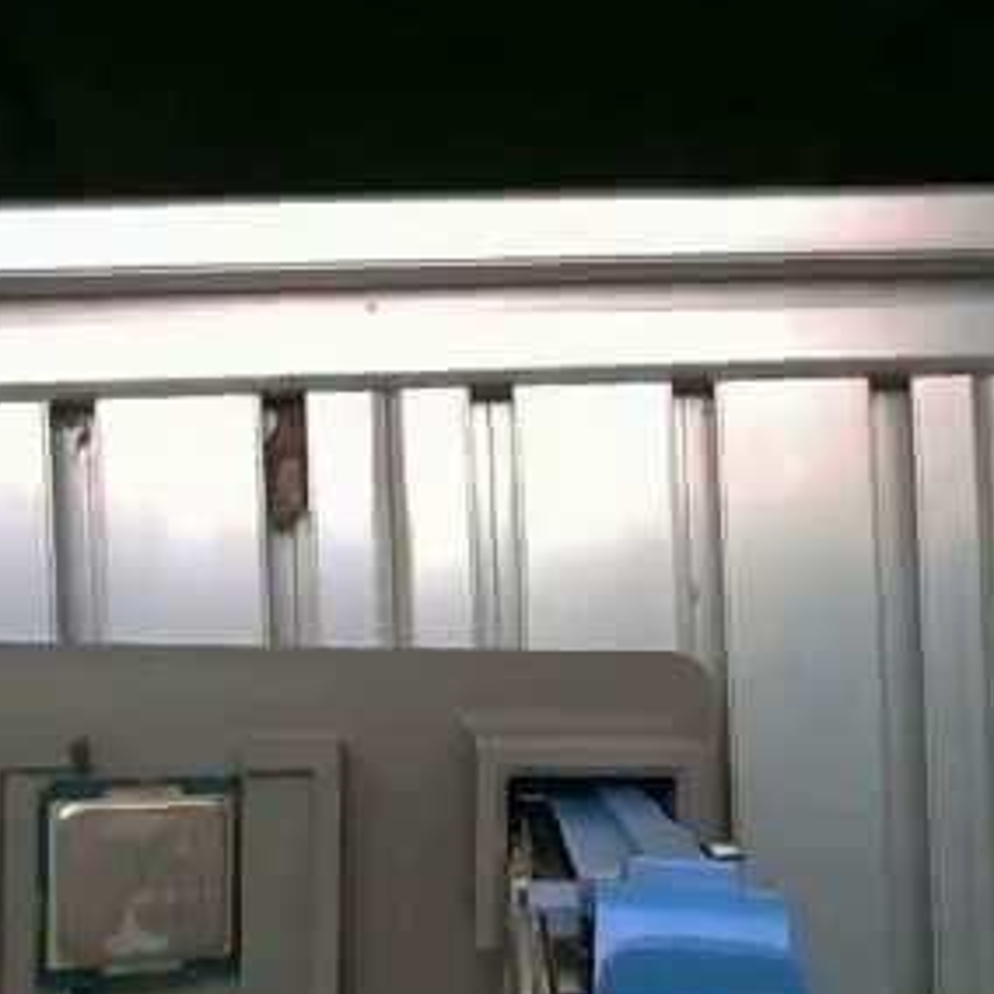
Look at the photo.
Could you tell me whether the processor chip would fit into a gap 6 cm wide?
yes
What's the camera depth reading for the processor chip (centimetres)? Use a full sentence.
The camera is separated from the processor chip by 24.8 cm.
